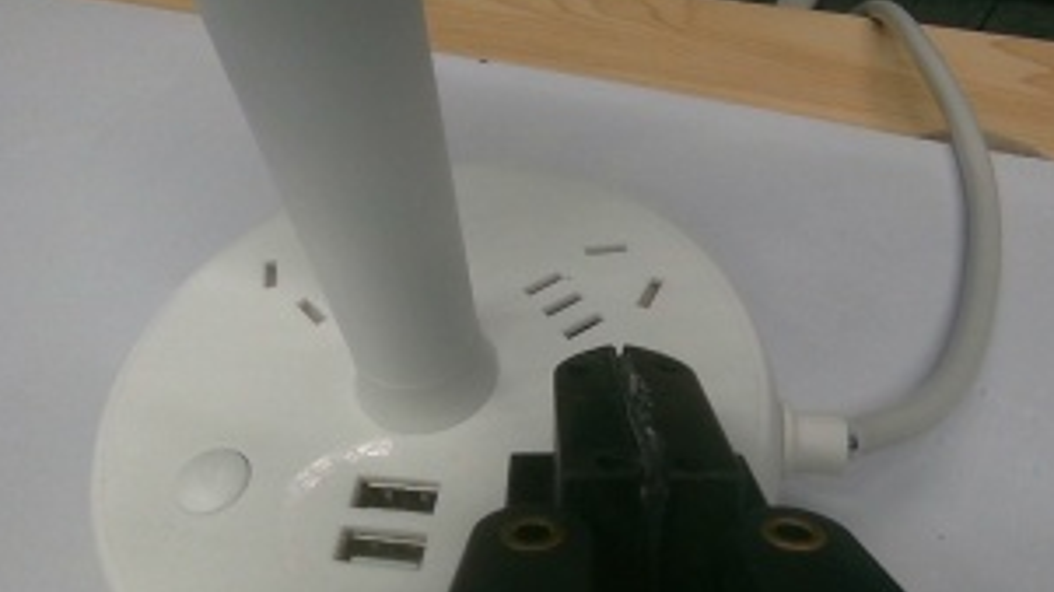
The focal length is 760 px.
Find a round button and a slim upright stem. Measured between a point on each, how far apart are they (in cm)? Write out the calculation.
Round button: pixel (211, 481), depth ≈ 12.1 cm
Slim upright stem: pixel (341, 180), depth ≈ 8.7 cm
Offset in the image plane ≈ 4.9 cm
Depth offset = 12.1 - 8.7 = 3.4 cm
Straight-line distance = √(offset in the image plane² + depth offset²) = √(4.9² + 3.4²) = 6.0 cm
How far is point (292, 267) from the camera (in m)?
0.148
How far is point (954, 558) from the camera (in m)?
0.136
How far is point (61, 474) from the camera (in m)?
0.158
